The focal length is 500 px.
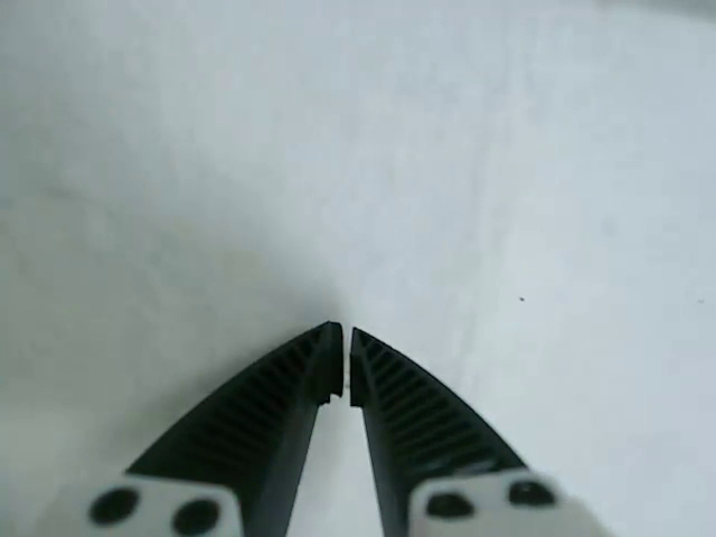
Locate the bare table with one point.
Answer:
(448, 168)

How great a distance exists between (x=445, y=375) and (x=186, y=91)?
0.308 ft

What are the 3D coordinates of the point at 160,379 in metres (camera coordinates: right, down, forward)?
(-0.049, 0.026, 0.119)

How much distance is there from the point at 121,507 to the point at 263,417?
2.9 cm

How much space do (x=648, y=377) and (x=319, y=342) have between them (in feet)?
0.320

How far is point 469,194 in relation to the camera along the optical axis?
0.130m

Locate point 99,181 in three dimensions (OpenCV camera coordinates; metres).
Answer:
(-0.060, -0.019, 0.113)

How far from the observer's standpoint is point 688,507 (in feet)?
0.501

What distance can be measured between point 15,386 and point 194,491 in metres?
0.067

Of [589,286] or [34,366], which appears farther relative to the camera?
[589,286]

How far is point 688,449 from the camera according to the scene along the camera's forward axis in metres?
0.151

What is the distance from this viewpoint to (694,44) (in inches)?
5.48

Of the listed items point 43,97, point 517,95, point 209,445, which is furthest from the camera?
point 517,95

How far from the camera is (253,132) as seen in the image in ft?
0.389

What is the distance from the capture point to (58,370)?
115mm

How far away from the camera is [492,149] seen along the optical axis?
0.428 feet

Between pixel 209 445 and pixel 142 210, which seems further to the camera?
pixel 142 210

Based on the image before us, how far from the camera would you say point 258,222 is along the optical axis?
0.396 ft
